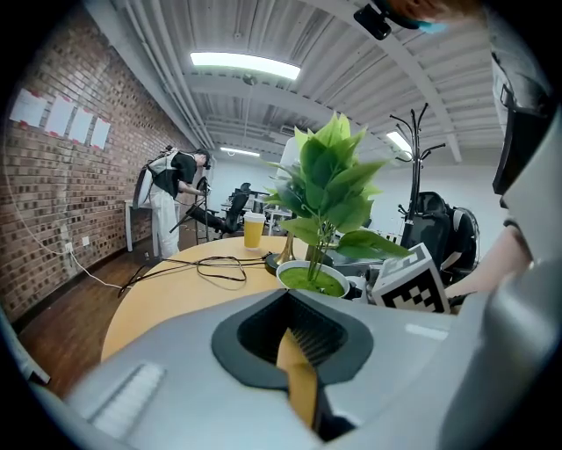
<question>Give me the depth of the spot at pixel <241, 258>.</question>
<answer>I'd say 42 centimeters.</answer>
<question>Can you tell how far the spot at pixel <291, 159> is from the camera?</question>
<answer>The spot at pixel <291, 159> sits about 31 centimeters away.</answer>
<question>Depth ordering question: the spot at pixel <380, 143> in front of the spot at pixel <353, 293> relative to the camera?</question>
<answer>no</answer>
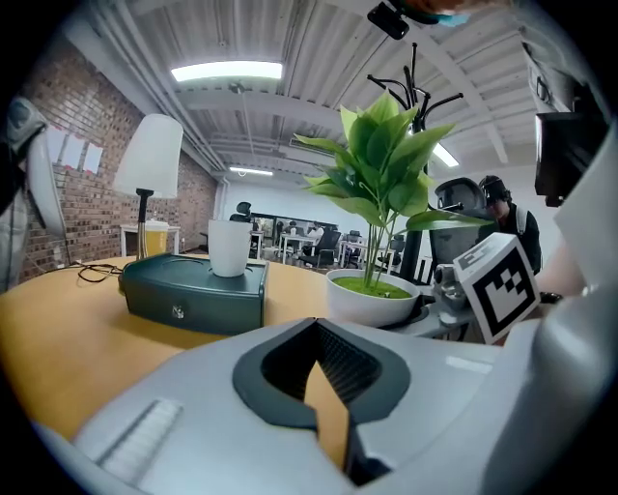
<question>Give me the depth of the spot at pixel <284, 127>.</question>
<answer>I'd say 242 centimeters.</answer>
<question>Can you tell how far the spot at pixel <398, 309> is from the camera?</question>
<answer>The spot at pixel <398, 309> sits about 13 centimeters away.</answer>
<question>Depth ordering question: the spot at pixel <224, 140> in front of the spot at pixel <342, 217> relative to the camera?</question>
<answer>yes</answer>
